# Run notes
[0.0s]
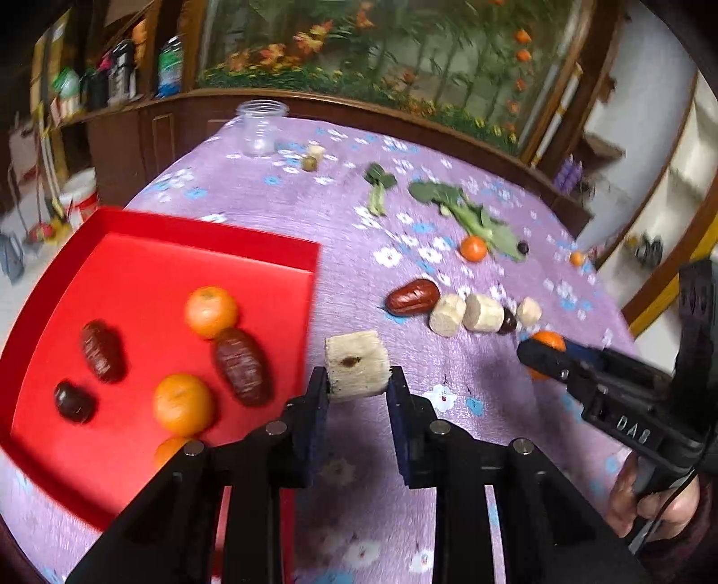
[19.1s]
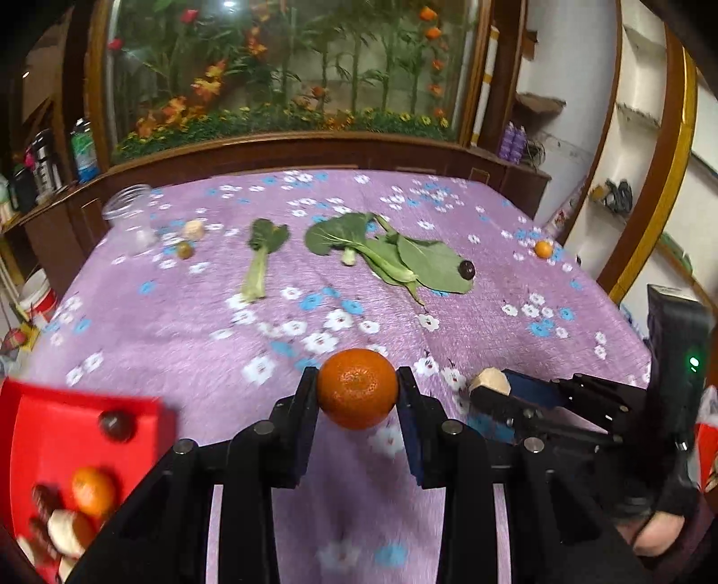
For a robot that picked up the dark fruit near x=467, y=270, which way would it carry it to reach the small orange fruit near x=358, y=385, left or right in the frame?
left
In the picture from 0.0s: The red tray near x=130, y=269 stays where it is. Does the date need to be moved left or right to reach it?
left
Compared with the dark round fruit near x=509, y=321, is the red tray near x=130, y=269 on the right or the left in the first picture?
left
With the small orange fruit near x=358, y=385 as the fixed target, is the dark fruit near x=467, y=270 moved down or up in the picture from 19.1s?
down
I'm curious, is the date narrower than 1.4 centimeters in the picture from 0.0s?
no
